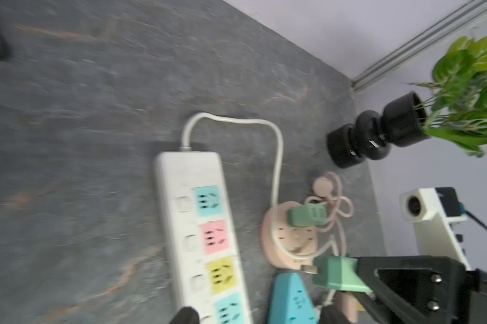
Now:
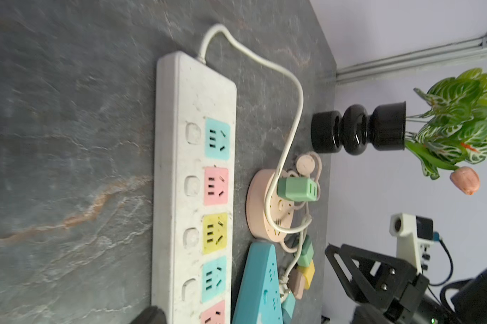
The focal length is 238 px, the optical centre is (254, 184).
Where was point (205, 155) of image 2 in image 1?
[198, 216]
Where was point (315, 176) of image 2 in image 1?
[337, 194]
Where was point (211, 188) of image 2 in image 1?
[210, 240]
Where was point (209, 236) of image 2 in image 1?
[217, 278]
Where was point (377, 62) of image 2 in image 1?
[390, 56]
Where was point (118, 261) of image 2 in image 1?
[150, 310]
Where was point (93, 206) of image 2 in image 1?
[126, 274]
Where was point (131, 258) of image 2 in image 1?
[160, 307]
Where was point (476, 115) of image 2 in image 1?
out of view
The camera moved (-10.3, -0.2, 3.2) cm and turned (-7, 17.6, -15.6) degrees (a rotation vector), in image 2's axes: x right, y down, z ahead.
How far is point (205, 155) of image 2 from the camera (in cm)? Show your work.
Match in image 1: (198, 216)
Lens distortion: small
Corrected for the turn = (198, 216) rotated by (7, -17.6, 15.6) degrees = (110, 160)
Shift in x = 110 - 205 = -95 px
Pixels from centre = 110 - 254 = -144 px
Depth = (focal length * move right - pixels from centre * move ahead) / shift = (238 * (-10.3) - (-144) * 3.2) / (-95) = (-2451.4 - (-460.8)) / (-95) = -1990.6 / (-95) = 21.0 cm
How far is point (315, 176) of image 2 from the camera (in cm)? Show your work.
Match in image 1: (337, 194)
Lens distortion: small
Corrected for the turn = (337, 194) rotated by (7, -17.6, 15.6) degrees = (260, 176)
Shift in x = 260 - 315 = -55 px
Pixels from centre = 260 - 254 = 6 px
Depth = (focal length * move right - pixels from centre * move ahead) / shift = (238 * (-10.3) - 6 * 3.2) / (-55) = (-2451.4 - 19.2) / (-55) = -2470.6 / (-55) = 44.9 cm
